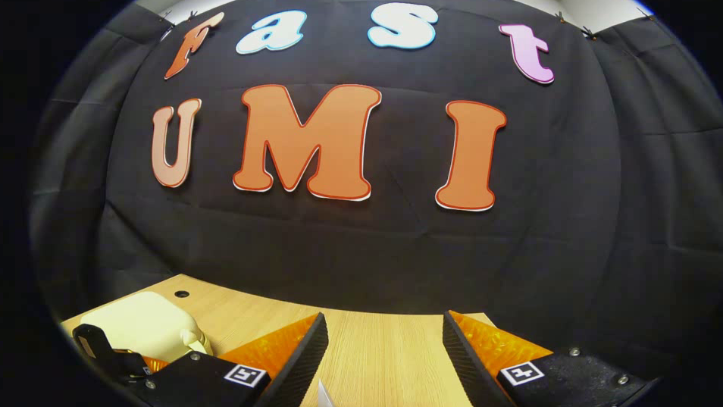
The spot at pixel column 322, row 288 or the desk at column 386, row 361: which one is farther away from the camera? The spot at pixel column 322, row 288.
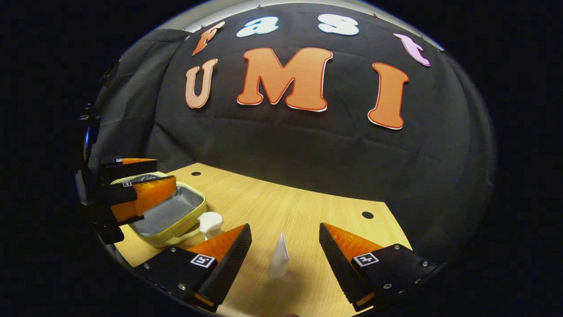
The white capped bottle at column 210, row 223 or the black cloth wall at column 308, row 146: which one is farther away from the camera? The black cloth wall.
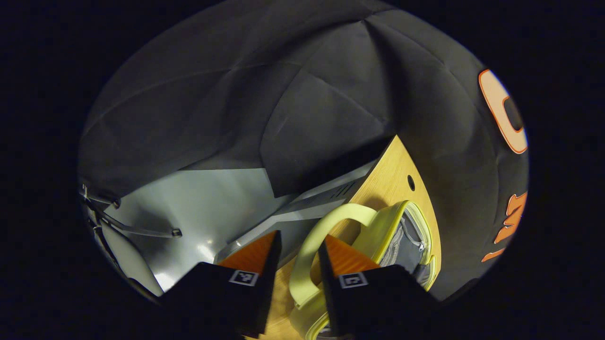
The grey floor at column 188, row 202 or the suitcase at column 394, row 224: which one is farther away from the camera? The grey floor.
